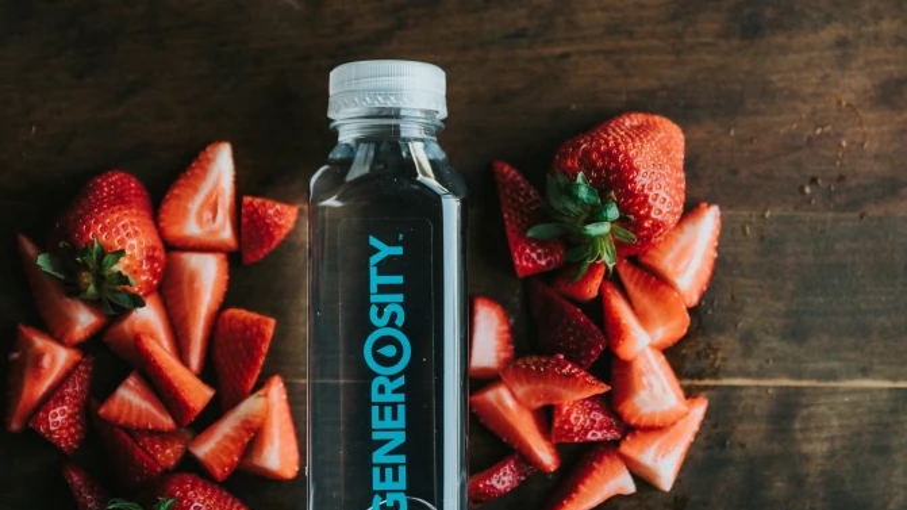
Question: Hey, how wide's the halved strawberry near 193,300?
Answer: 2.0 centimetres

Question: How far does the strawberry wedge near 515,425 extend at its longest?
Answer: 3.8 centimetres

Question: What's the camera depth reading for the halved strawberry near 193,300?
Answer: 46.7 centimetres

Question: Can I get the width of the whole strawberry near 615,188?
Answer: 4.6 centimetres

